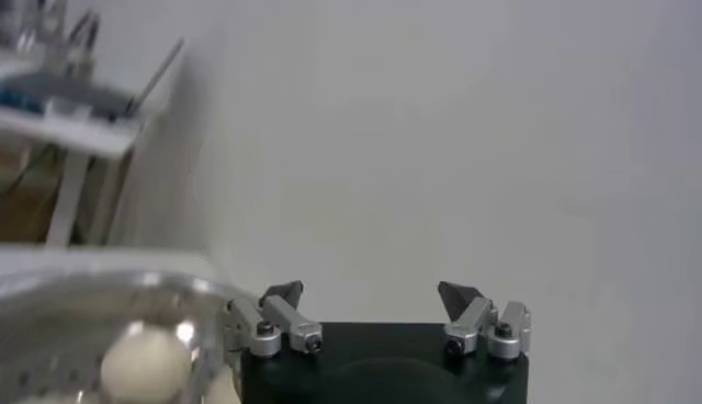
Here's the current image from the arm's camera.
Range to point 157,253? A rough figure will do.
Looks like 763 mm.

Tell me which of point 661,211 and point 290,262 is more distant from the lens.
Point 290,262 is farther.

How much greater is the camera distance to point 378,317 than to point 565,118? A rough figure will do.
128 mm farther.

Quick one: depth of point 392,171? A rough figure will do.
Around 534 mm.

